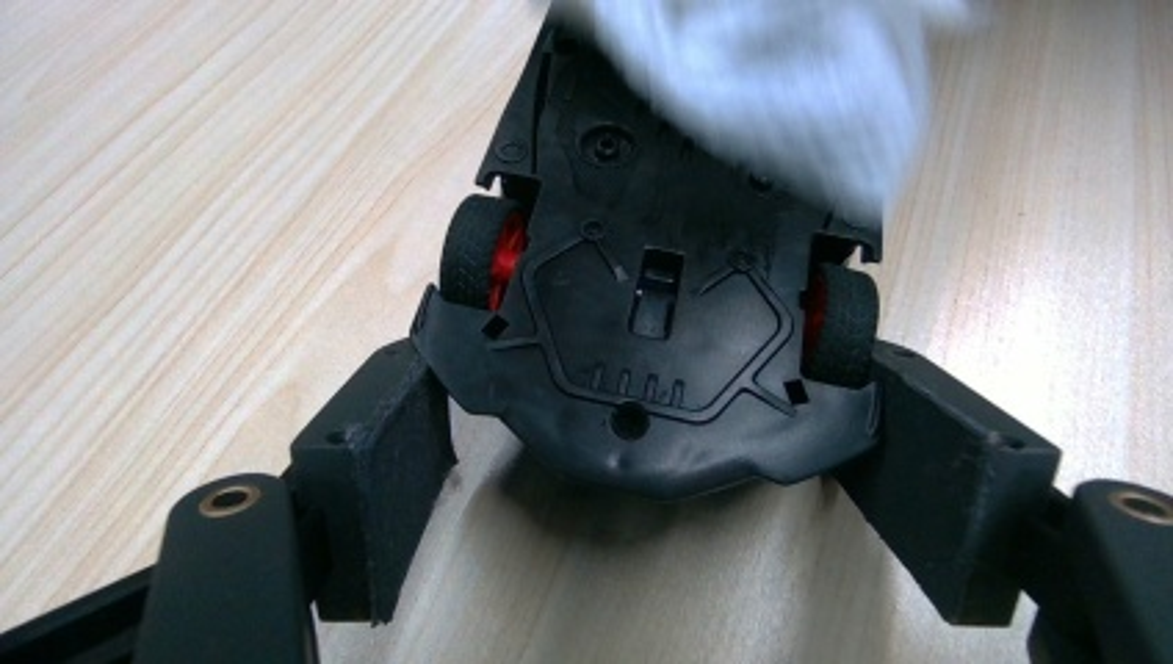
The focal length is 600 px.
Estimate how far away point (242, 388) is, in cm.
13.1
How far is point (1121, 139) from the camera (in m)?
0.133
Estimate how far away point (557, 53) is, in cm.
9.4
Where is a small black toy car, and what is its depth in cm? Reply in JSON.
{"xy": [645, 322], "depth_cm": 8.3}
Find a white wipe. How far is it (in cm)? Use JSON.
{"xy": [787, 78], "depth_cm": 8.3}
